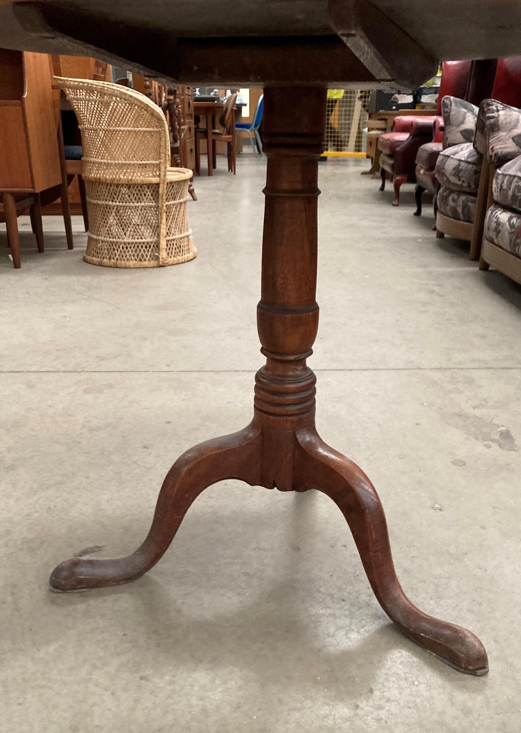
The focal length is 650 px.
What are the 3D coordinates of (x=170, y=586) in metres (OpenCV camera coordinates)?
(-0.13, 0.32, 0.95)

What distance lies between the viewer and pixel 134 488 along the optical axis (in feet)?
3.92

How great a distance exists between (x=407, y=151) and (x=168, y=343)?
3.19 meters

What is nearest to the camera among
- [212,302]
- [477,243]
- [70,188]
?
[212,302]

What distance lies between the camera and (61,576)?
930mm

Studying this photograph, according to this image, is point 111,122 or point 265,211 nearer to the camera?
point 265,211

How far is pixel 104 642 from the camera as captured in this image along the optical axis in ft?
2.77

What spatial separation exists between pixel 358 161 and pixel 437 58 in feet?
25.6

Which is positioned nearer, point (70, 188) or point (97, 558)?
point (97, 558)

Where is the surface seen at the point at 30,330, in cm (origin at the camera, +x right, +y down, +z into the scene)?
(-71, -11, 200)

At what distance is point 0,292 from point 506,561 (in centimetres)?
202

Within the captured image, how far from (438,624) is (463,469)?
0.48m

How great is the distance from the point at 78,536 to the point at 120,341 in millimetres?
941

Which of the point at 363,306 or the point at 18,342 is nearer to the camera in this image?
the point at 18,342

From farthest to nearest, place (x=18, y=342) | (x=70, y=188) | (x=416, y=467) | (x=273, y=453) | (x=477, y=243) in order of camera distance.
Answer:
(x=70, y=188), (x=477, y=243), (x=18, y=342), (x=416, y=467), (x=273, y=453)

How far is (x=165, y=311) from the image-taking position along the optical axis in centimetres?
221

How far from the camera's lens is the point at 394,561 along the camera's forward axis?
101cm

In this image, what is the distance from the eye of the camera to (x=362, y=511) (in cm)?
84

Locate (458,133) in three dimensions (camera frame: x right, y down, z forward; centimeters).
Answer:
(101, -118, 328)

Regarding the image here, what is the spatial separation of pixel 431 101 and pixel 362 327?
212 inches

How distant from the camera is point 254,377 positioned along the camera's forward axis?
5.00 feet

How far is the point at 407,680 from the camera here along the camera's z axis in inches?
31.4

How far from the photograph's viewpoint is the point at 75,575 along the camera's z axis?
929 millimetres
